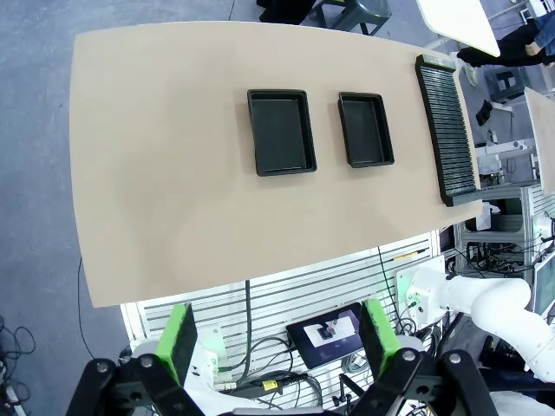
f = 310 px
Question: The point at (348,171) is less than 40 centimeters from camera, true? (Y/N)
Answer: N

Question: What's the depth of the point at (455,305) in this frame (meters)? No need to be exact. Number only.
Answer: 0.81

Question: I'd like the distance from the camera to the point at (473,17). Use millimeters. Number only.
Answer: 1058

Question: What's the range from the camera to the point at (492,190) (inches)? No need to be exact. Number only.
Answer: 65

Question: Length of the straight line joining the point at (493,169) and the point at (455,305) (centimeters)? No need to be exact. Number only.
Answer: 200

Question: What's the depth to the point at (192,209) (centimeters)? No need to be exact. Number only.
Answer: 61

